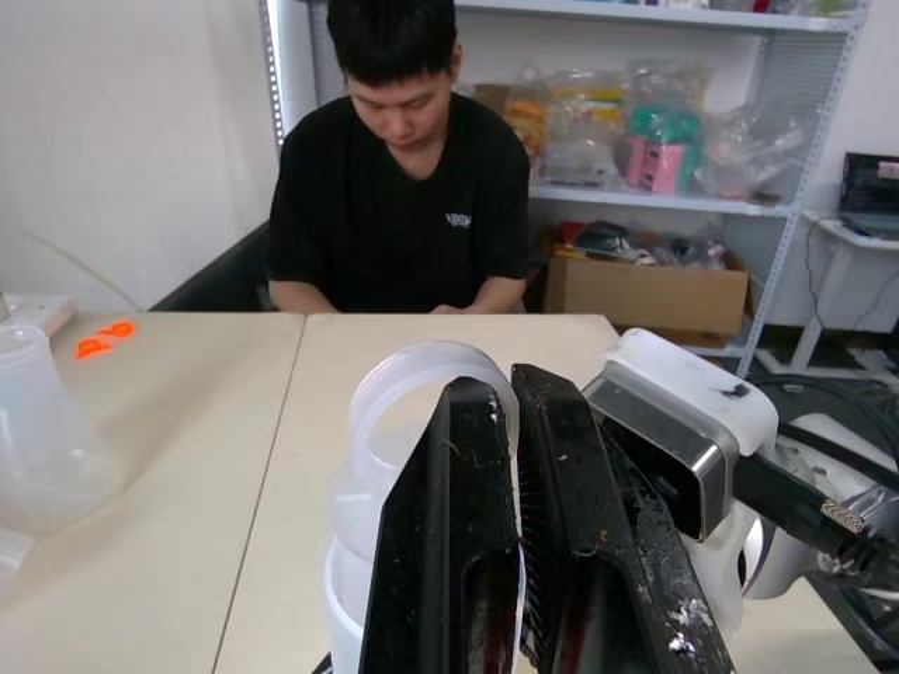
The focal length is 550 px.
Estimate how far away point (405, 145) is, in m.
0.872
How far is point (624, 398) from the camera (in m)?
0.144
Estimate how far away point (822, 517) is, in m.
0.120
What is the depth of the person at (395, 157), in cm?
95.5
